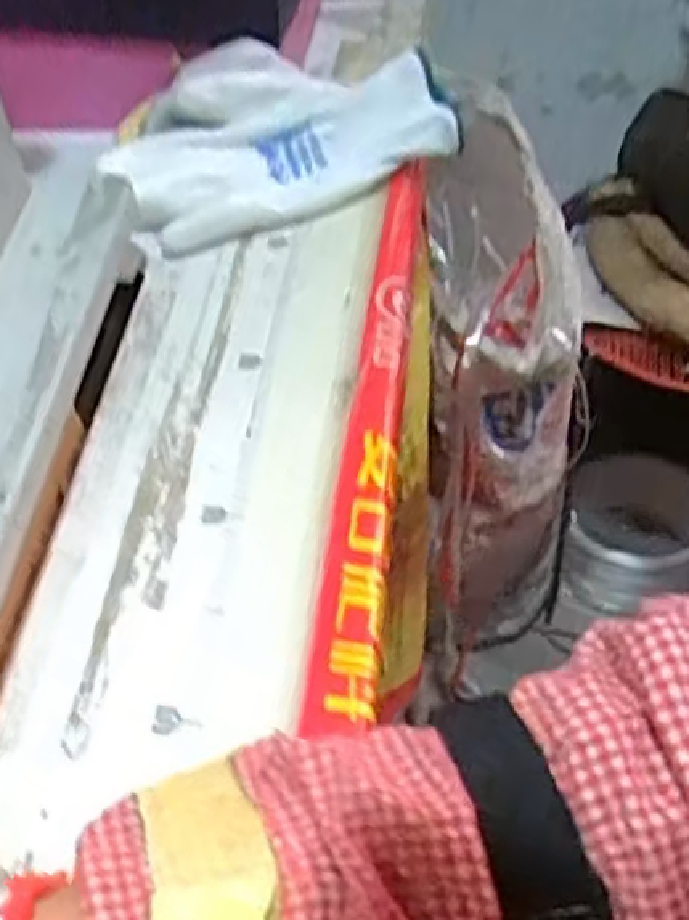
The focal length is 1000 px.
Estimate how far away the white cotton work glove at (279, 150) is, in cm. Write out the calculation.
Edge pixels: (100, 175), (416, 50)
Real span ~ 19.9 cm
Span in pixels = sqrt((416 - 100)**2 + (175 - 50)**2) = 340 px
Distance from the camera = focal length * real span / span in pixels = 1000 * 19.9 / 340 = 58.5 cm
